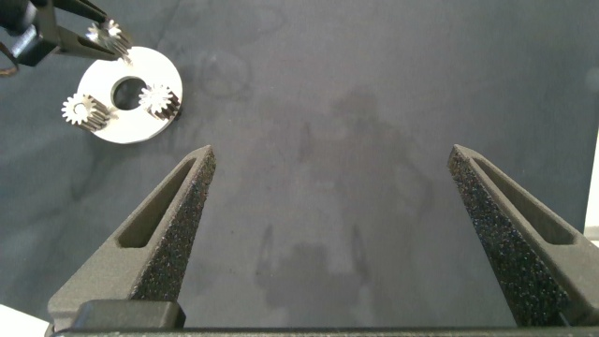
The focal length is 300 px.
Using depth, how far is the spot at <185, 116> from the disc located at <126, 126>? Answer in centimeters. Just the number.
7.6
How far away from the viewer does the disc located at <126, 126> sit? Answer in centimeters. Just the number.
39.8
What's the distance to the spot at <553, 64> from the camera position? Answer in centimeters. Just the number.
42.8
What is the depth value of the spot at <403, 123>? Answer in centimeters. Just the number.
40.7
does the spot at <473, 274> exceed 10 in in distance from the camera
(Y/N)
Y.
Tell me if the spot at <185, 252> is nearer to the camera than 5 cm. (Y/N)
N.
